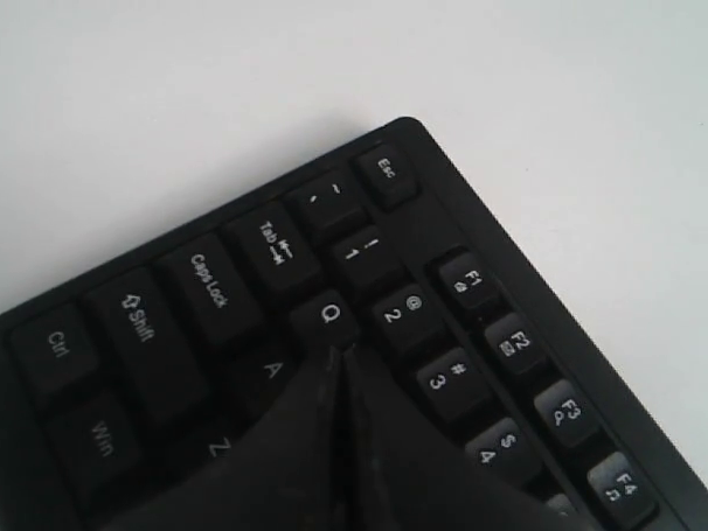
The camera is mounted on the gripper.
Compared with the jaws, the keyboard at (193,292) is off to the left.
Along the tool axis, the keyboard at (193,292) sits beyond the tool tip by 0.030 m.
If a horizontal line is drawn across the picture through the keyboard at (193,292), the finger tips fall below it.
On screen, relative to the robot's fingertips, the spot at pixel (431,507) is lower.
